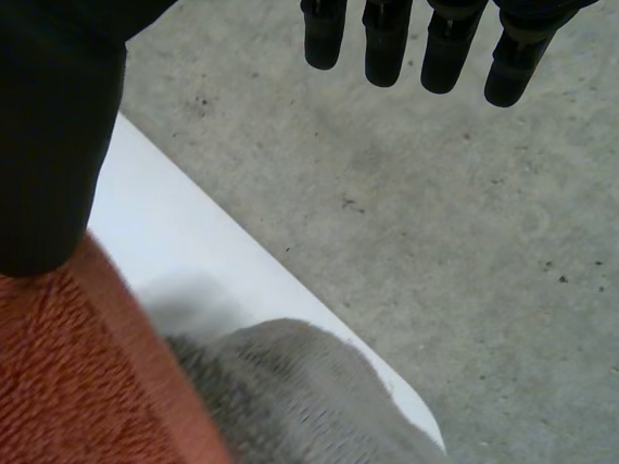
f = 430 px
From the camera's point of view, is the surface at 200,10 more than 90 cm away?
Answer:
no
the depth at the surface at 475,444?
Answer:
about 51.1 cm
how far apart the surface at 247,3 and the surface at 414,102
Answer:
about 21.5 cm
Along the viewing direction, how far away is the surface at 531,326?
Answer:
about 48.5 cm
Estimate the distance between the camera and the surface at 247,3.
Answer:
about 47.4 cm
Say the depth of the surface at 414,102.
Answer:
about 46.8 cm
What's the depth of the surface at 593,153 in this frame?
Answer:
about 45.4 cm
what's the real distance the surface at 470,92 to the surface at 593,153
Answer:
about 14.4 cm
